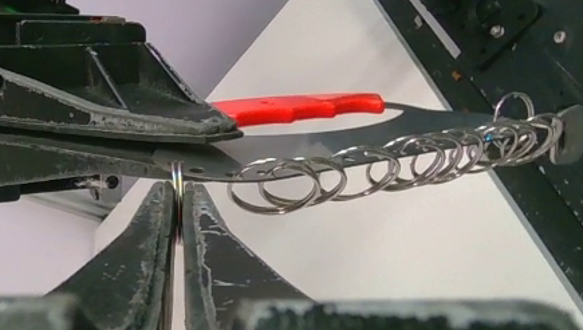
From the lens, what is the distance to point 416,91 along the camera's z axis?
608mm

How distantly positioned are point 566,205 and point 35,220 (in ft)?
2.900

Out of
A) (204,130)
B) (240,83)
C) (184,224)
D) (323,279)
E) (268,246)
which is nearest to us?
(184,224)

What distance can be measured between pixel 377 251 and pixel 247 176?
43.5 cm

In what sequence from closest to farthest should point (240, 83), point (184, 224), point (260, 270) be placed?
point (260, 270) < point (184, 224) < point (240, 83)

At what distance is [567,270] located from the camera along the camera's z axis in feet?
1.491

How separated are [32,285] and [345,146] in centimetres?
91.9

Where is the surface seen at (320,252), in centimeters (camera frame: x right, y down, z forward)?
(2.8, 9.2, 63.3)

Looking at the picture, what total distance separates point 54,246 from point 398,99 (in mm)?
721

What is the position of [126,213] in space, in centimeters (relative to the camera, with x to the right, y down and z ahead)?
(-30.2, 9.0, 102.6)

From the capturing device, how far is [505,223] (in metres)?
0.496

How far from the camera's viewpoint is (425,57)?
0.614m

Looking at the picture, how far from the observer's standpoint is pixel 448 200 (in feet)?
1.775

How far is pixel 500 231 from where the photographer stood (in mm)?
498

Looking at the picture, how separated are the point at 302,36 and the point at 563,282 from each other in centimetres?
45.6

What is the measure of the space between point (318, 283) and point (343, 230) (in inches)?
2.45

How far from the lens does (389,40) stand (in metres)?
0.660

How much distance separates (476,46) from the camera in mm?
556

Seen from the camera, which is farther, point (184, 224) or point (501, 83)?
point (501, 83)

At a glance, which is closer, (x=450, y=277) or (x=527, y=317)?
(x=527, y=317)

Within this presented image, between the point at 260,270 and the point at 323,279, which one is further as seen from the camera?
the point at 323,279

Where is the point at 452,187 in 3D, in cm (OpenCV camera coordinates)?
(13.7, 1.8, 54.3)

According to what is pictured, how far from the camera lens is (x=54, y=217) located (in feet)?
3.509
